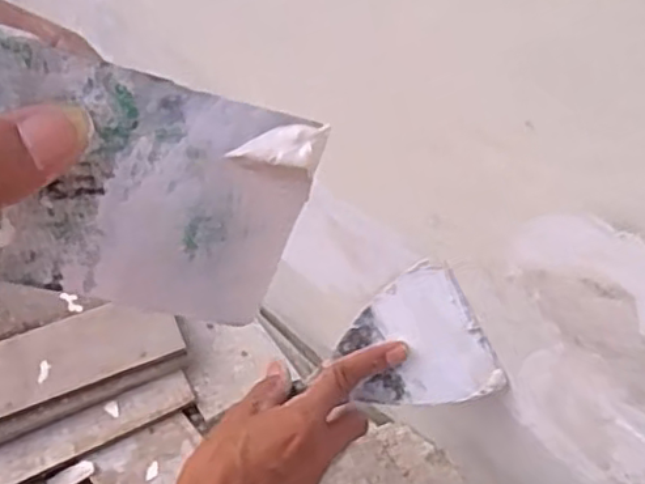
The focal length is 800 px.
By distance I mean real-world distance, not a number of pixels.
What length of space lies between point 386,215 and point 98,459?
307 mm

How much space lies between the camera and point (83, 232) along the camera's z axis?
0.249 meters

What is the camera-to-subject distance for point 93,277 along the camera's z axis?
0.844ft

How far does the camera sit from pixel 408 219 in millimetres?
505

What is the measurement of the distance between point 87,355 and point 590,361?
39.8 centimetres

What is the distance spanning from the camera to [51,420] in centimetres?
63.1

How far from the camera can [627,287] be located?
408 mm

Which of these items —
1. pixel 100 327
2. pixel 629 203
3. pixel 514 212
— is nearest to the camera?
pixel 629 203

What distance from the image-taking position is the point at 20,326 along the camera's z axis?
0.669 m

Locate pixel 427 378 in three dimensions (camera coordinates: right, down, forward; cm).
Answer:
(6.9, 9.0, 52.4)

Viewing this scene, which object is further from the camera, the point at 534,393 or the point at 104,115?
the point at 534,393

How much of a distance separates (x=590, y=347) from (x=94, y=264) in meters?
0.298

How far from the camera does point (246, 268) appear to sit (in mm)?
264

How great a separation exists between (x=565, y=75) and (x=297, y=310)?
0.391 m

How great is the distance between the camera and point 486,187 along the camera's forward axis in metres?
0.446

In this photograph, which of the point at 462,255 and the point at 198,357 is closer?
the point at 462,255

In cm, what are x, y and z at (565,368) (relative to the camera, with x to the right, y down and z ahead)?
(14.3, 7.4, 47.0)

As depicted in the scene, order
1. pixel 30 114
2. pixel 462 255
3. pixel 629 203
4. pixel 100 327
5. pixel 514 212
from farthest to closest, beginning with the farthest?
pixel 100 327 → pixel 462 255 → pixel 514 212 → pixel 629 203 → pixel 30 114

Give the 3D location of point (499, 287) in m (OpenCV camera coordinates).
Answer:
(0.105, 0.027, 0.473)

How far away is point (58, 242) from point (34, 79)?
5.3 centimetres

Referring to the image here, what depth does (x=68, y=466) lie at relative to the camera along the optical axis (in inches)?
24.50

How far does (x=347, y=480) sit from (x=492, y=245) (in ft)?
0.851
